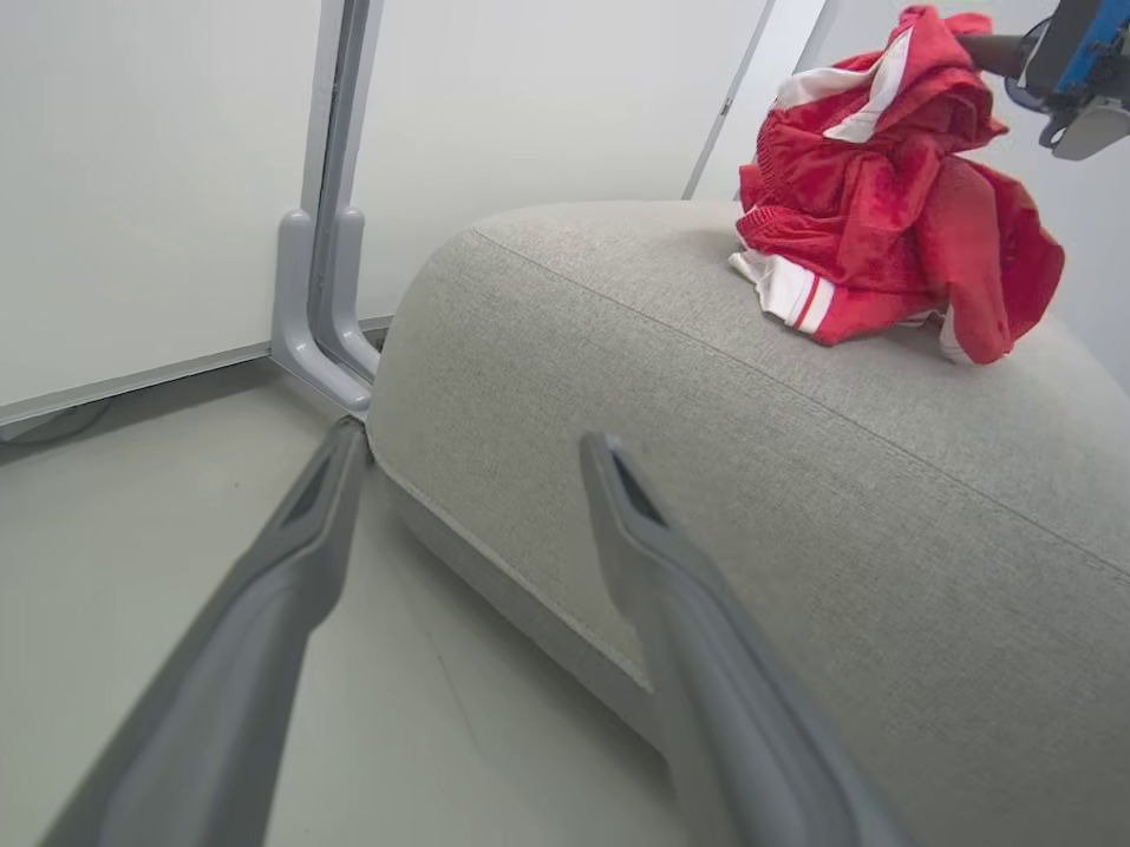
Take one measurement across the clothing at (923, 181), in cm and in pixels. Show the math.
Real size ≈ 16.4 cm
Endpoints: (754, 157), (1031, 197)
Size in pixels = √((1031 − 754)² + (197 − 157)²) = 280 px
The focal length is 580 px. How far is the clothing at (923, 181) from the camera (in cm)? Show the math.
Depth = focal length × real size ÷ size in pixels = 580 × 16.4 ÷ 280 = 34.0 cm
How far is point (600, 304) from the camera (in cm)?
37.2
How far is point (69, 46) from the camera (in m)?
0.41
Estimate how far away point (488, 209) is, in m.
0.92
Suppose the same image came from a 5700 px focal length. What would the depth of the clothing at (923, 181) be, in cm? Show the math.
Depth = focal length × real size ÷ size in pixels = 5700 × 16.4 ÷ 280 = 333.9 cm
